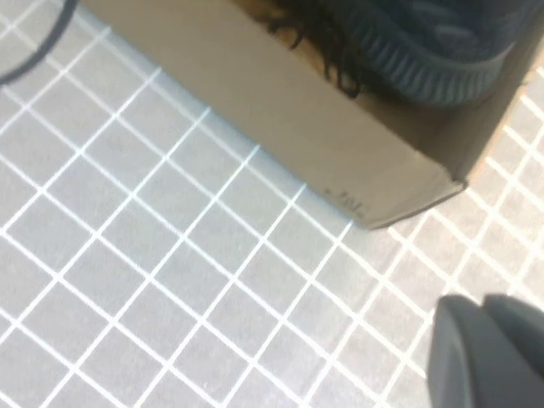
distance from camera to the surface at (366,167)?
[A] 42.1 centimeters
[B] 83.8 centimeters
[A] 42.1 centimeters
distance from camera to the surface at (389,377)?
[A] 47.1 centimeters
[B] 10.4 centimeters
[C] 22.1 centimeters
[D] 100.4 centimeters
[A] 47.1 centimeters
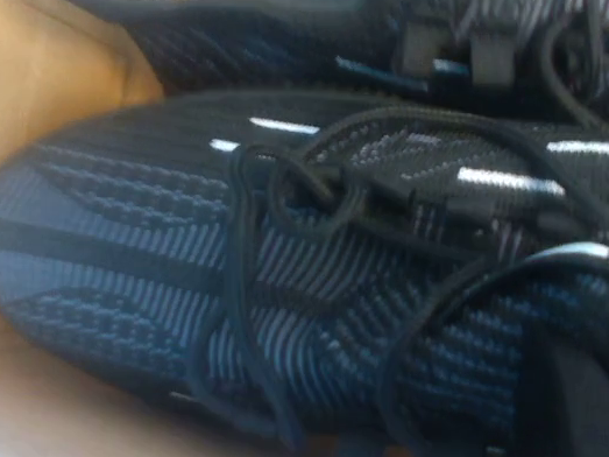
distance from camera to the surface at (139,343)?
[A] 17.7 centimeters
[B] 11.6 centimeters
[A] 17.7 centimeters
distance from camera to the surface at (204,292)?
[A] 5.6 centimeters
[B] 17.1 centimeters
[C] 9.8 centimeters
[B] 17.1 centimeters
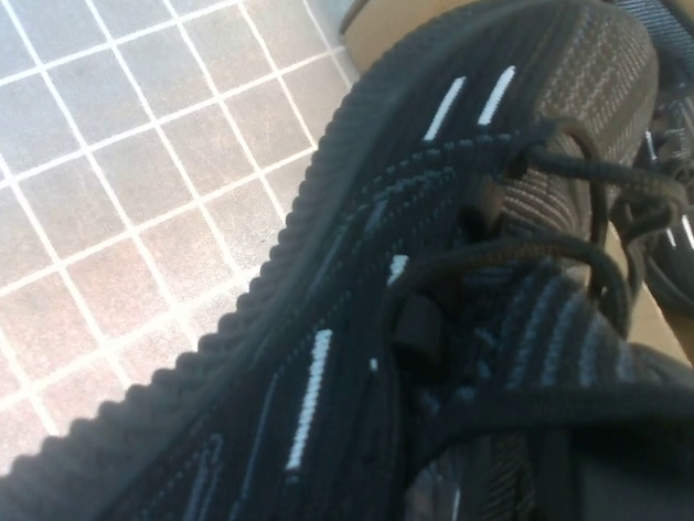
distance from camera to the surface at (141,84)?
[A] 36.5 centimeters
[B] 140.1 centimeters
[C] 71.5 centimeters
[A] 36.5 centimeters
distance from camera to the surface at (233,197)?
[A] 169.6 centimeters
[B] 37.3 centimeters
[C] 17.5 centimeters
[D] 79.6 centimeters
[B] 37.3 centimeters
